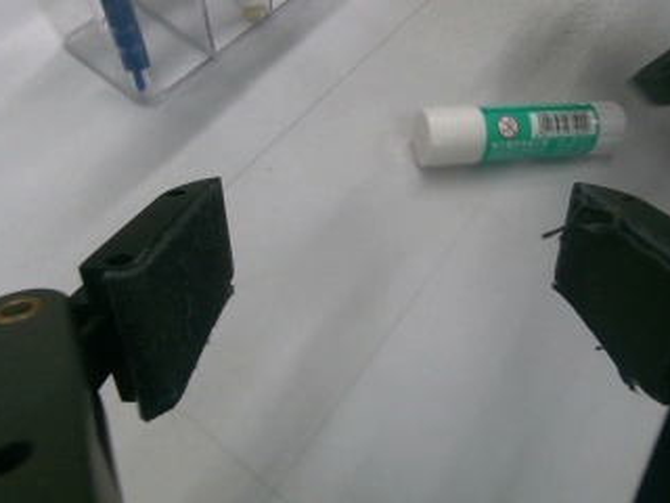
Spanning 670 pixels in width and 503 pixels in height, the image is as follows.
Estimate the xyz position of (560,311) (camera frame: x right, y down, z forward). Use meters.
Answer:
(0.096, 0.025, 0.187)

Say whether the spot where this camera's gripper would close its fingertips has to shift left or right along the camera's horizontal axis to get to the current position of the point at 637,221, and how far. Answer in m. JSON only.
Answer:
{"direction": "right", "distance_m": 0.045}

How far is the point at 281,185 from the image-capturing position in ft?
0.656

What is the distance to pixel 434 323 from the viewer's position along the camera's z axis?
7.11 inches

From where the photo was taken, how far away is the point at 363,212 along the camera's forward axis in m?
0.198

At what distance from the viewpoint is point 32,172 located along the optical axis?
0.635ft

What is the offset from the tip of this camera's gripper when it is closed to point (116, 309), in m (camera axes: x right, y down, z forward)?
(-0.047, 0.014, -0.032)

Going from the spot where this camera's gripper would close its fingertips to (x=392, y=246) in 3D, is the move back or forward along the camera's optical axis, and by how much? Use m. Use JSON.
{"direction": "forward", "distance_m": 0.085}

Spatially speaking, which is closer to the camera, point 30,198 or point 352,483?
point 352,483

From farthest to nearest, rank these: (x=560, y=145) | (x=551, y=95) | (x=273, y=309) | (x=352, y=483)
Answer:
(x=551, y=95) → (x=560, y=145) → (x=273, y=309) → (x=352, y=483)

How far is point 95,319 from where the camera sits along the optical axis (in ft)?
0.248

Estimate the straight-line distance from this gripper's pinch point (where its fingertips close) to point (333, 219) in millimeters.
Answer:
90

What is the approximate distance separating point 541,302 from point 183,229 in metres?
0.155

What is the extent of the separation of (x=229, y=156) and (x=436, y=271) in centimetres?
10.4

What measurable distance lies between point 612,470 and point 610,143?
0.144 metres

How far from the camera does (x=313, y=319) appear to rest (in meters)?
0.178

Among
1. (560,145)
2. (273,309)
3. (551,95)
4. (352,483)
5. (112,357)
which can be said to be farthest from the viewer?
(551,95)

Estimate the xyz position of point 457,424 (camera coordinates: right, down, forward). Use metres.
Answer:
(0.046, 0.064, 0.166)

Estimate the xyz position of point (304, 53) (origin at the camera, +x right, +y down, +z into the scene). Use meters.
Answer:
(-0.015, -0.100, 0.231)

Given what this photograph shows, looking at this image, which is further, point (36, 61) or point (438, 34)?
point (438, 34)

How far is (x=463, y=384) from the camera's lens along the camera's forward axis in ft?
0.565

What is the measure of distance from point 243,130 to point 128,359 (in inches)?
5.93

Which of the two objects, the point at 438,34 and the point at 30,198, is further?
the point at 438,34

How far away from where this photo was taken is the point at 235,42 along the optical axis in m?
0.229

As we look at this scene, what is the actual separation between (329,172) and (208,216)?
11.2 cm

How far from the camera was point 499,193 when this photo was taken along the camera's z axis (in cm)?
20.7

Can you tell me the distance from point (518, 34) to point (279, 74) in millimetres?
138
